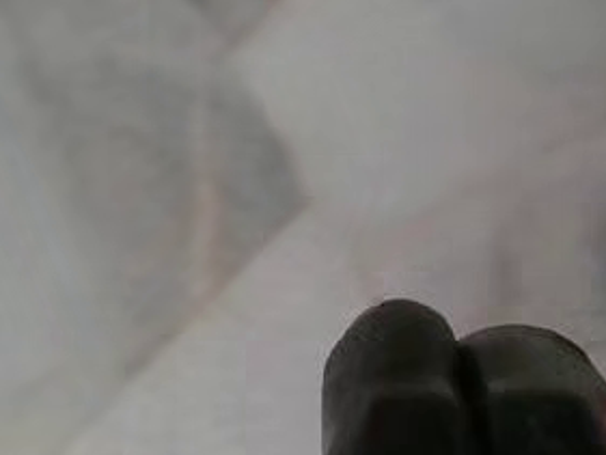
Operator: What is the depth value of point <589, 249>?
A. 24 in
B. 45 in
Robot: A
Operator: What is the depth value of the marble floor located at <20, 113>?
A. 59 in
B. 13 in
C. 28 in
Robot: C
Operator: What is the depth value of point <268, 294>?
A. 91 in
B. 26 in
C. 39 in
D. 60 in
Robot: B
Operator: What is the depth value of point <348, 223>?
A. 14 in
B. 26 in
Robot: B
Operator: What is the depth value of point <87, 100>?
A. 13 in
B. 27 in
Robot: B
